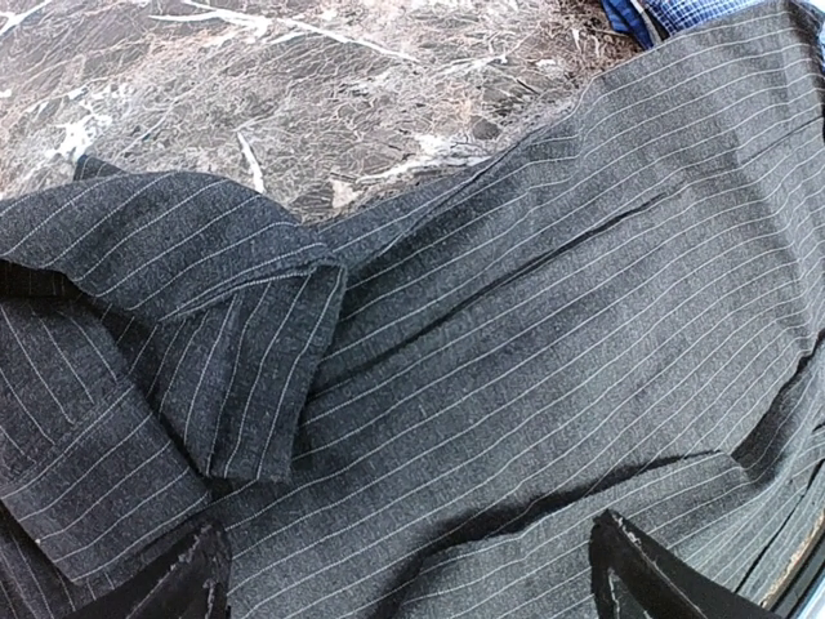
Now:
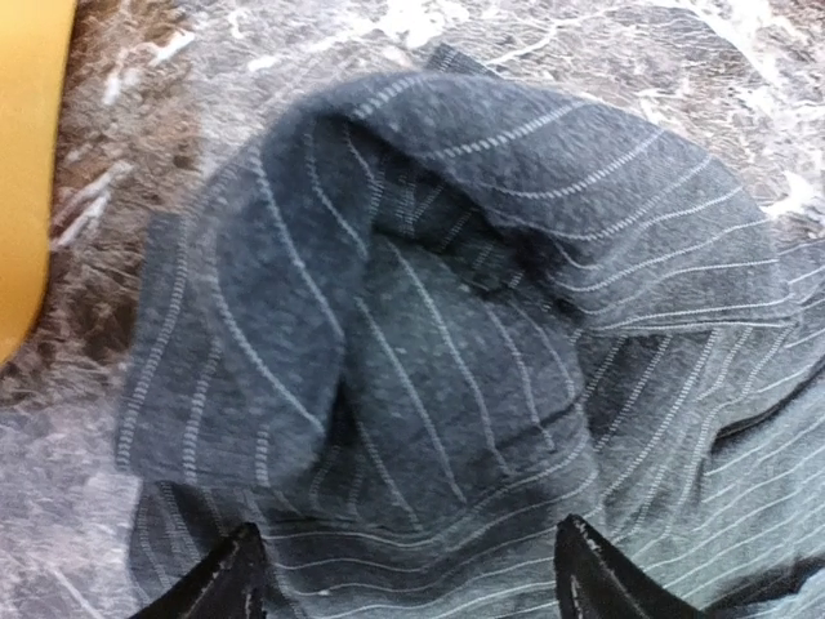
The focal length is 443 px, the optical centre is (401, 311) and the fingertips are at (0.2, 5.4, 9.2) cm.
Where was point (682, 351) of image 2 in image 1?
[212, 319]
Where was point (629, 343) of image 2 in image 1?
[185, 325]
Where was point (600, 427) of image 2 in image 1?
[163, 388]
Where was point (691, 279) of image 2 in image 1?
[210, 264]
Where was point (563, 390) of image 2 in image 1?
[96, 362]
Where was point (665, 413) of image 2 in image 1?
[201, 368]
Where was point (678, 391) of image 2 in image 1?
[208, 349]
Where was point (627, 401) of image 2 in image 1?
[177, 365]
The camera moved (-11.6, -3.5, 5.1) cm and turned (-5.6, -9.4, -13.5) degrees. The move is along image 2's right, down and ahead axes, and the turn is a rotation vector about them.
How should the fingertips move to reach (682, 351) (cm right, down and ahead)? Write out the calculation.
Same point in image 1: (212, 319)
Lens distortion: too large to triangulate
Estimated depth: about 10.4 cm
Right of the camera: about 7.7 cm
Down from the camera: about 1.1 cm
Offset = (right, down, depth) - fingertips = (7.7, 1.1, 10.4) - (0.2, 5.4, 9.2) = (7.5, -4.3, 1.2) cm
Between the fingers? no
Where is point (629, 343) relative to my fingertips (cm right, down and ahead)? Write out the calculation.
Same point in image 1: (185, 325)
Lens distortion: too large to triangulate
Estimated depth: about 10.9 cm
Right of the camera: about 6.2 cm
Down from the camera: about 0.9 cm
Offset = (right, down, depth) - fingertips = (6.2, 0.9, 10.9) - (0.2, 5.4, 9.2) = (6.0, -4.5, 1.7) cm
Between the fingers? no
